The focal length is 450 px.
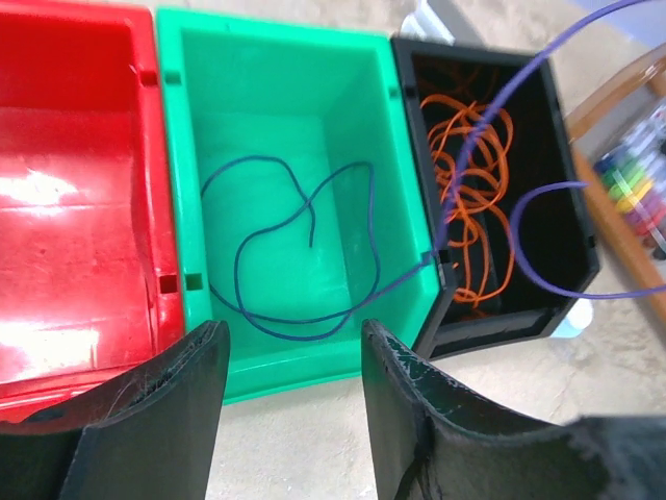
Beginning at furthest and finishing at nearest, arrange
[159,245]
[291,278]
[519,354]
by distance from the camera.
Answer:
[519,354] > [291,278] > [159,245]

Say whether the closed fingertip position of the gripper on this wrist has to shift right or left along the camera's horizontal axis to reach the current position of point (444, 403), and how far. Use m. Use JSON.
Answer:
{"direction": "right", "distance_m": 0.033}

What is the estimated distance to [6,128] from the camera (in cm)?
22.8

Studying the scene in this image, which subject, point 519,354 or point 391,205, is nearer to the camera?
point 391,205

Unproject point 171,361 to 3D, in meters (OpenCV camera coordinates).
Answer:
(-0.037, 0.026, 0.100)

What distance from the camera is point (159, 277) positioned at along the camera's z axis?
0.172 meters

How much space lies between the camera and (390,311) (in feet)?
0.810

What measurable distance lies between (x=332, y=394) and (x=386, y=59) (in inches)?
7.63

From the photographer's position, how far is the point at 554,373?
1.131 ft

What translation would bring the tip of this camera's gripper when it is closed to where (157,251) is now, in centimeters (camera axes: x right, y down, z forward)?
(-5.6, -2.6, 2.6)

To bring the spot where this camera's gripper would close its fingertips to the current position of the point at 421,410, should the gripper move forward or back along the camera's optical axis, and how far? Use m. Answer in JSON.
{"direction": "back", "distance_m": 0.072}

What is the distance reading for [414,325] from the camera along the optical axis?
0.236m

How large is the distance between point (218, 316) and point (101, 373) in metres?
0.068

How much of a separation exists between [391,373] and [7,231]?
0.220 m

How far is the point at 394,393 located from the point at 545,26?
456mm

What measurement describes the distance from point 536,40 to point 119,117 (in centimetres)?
37.1

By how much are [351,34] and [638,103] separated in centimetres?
32.7

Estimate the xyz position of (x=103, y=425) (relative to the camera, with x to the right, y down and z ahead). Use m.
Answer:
(-0.033, 0.025, 0.061)

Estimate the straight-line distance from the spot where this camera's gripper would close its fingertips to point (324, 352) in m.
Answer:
0.084

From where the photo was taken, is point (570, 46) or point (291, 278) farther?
point (570, 46)

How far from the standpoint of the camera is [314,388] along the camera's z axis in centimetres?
26.9

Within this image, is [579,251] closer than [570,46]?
Yes

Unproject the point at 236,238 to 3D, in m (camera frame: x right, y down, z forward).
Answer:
(-0.058, -0.007, 0.266)

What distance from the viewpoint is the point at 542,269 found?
302 mm

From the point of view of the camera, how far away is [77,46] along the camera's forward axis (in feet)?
0.635

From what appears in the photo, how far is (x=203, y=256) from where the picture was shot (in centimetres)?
18.0

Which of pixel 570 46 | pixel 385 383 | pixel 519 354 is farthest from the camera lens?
pixel 570 46
